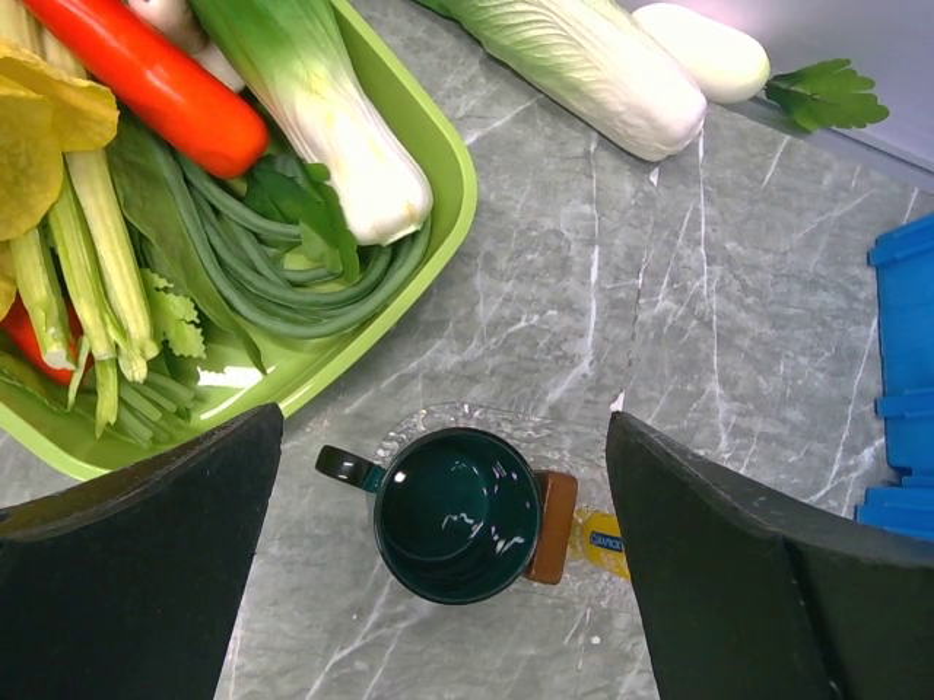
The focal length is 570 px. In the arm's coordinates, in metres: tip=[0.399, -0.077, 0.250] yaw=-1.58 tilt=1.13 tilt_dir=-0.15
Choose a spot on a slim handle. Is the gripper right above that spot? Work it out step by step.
Slim handle: at (342, 465)
Where the gripper would land: (369, 453)
Offset right in the image ~ -0.014 m
Offset up in the image ~ -0.007 m
Image right, in the arm's axes = (cos(yaw), sin(yaw)) = (cos(-1.58), sin(-1.58)) = (-0.009, -1.000)
Image up, in the arm's axes = (-sin(yaw), cos(yaw)) = (1.000, -0.009)
Move = offset right * image right + offset up * image up = -0.014 * (-0.009, -1.000) + (-0.007) * (1.000, -0.009) = (-0.007, 0.014) m
New position = tip + move = (0.399, -0.077) + (-0.007, 0.014) = (0.392, -0.063) m
Distance to move = sqrt((-0.007)**2 + 0.014**2) = 0.016 m
Lined up (within 0.02 m)? 0.016 < 0.02, so yes
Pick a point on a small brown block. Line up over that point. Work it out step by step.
Small brown block: at (559, 487)
Where the gripper would land: (369, 453)
Offset right in the image ~ 0.103 m
Offset up in the image ~ -0.017 m
Image right, in the arm's axes = (cos(yaw), sin(yaw)) = (cos(-1.58), sin(-1.58)) = (-0.009, -1.000)
Image up, in the arm's axes = (-sin(yaw), cos(yaw)) = (1.000, -0.009)
Move = offset right * image right + offset up * image up = 0.103 * (-0.009, -1.000) + (-0.017) * (1.000, -0.009) = (-0.018, -0.103) m
New position = tip + move = (0.399, -0.077) + (-0.018, -0.103) = (0.381, -0.180) m
Distance to move = sqrt((-0.018)**2 + (-0.103)**2) = 0.105 m
Lined up to begin with (within 0.02 m)? 0.105 >= 0.02, so no
